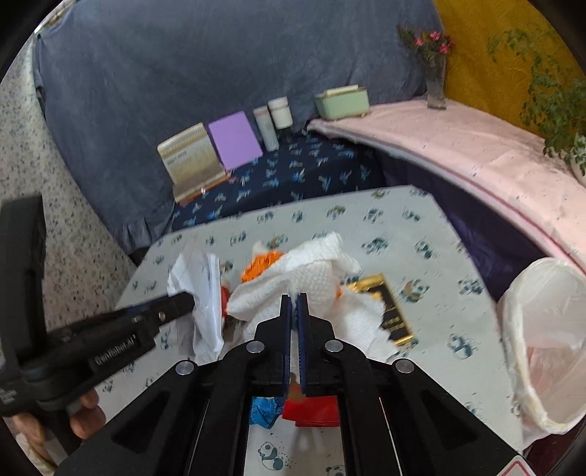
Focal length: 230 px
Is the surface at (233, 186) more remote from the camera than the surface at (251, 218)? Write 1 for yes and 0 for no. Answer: 1
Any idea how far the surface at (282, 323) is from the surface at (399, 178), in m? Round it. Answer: 0.76 meters
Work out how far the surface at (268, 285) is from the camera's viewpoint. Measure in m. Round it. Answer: 0.15 meters
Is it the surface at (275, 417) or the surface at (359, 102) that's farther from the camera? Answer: the surface at (359, 102)
